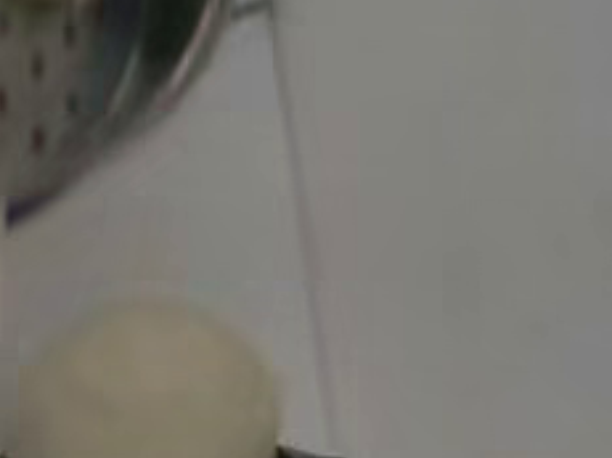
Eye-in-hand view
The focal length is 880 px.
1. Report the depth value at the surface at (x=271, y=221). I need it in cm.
61.2 centimetres
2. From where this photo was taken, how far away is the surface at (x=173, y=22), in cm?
36.1 centimetres
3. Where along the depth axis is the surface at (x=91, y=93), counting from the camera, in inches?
14.9 inches
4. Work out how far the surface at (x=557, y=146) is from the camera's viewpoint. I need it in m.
0.510 metres
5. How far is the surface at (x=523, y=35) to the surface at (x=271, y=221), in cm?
19.3 centimetres
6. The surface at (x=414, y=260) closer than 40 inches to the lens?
yes
